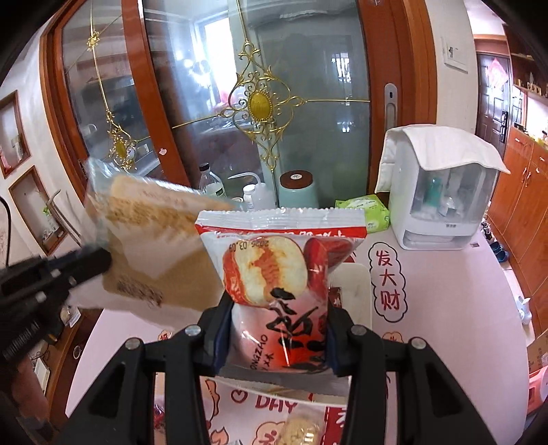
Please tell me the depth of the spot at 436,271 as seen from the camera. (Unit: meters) Somewhere near 0.387 m.
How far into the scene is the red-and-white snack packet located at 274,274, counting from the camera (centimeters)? About 8.9 cm.
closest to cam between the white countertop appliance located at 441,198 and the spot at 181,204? The spot at 181,204 is nearer the lens.
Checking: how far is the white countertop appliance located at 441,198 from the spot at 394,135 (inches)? 7.1 in or so.
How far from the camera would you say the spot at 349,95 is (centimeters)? The depth is 42.3 cm.
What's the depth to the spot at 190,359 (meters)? 0.060 m from the camera.
